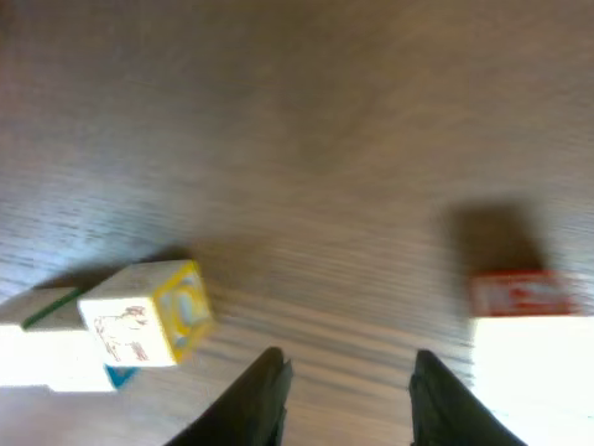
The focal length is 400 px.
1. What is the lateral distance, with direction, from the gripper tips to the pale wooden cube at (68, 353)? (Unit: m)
Left by 0.105 m.
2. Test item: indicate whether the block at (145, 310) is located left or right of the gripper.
Left.
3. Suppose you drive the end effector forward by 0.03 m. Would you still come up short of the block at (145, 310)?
Yep.
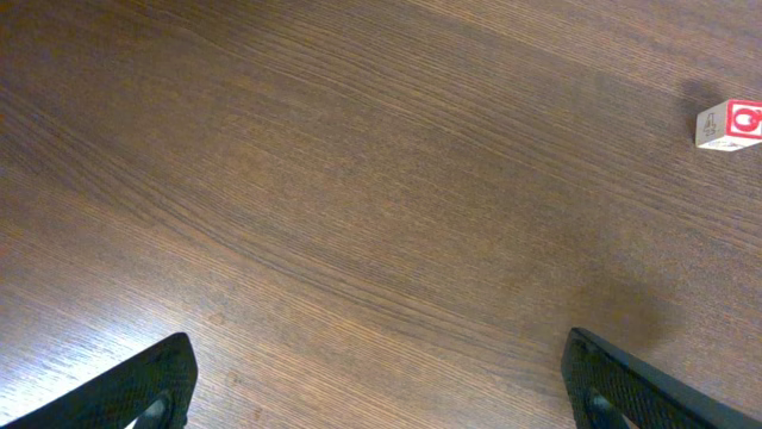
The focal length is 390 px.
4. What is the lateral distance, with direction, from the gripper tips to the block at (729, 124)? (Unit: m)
Right by 0.267 m.
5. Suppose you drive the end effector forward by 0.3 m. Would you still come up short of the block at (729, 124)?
Nope.
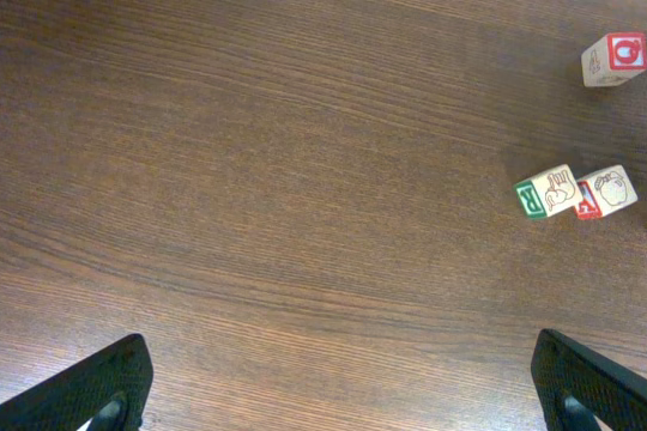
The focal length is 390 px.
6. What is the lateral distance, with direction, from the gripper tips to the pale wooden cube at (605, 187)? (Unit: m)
Right by 0.193 m.
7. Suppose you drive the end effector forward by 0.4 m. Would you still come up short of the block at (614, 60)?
Nope.
